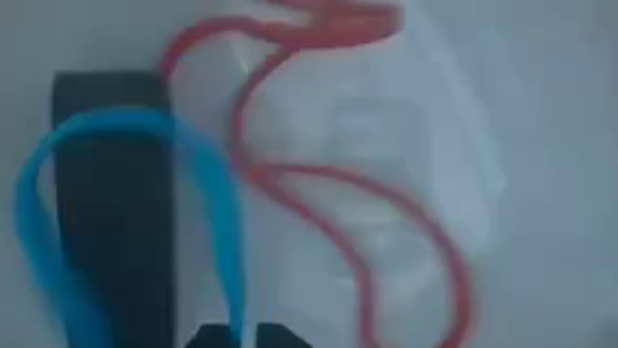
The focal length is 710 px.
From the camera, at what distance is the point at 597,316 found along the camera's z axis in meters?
0.159

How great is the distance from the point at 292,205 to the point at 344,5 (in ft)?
0.123

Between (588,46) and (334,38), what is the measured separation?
0.048 m

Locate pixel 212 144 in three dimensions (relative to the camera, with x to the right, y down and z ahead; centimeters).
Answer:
(-1.9, -0.5, 13.3)

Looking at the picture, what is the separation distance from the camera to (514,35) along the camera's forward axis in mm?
144

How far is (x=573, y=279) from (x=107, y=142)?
0.324 ft

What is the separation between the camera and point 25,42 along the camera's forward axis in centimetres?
12.1

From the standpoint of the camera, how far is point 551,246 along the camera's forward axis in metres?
0.154

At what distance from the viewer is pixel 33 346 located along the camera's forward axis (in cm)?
13.0

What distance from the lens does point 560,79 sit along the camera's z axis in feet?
0.484

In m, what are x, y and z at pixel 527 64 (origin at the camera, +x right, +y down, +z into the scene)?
(0.039, -0.020, 0.145)

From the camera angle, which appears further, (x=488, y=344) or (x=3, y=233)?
(x=488, y=344)

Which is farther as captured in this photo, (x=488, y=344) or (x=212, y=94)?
(x=488, y=344)

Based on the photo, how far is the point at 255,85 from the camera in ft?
0.435

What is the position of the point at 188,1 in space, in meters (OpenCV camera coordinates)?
(-0.022, -0.031, 0.127)

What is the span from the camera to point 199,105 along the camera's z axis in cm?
13.1

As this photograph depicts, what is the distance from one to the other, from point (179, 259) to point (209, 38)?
42mm

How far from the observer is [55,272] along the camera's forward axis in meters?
0.126

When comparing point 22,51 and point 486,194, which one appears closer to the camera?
point 22,51

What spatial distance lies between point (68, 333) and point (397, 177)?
0.069m

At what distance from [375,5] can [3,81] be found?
68 millimetres
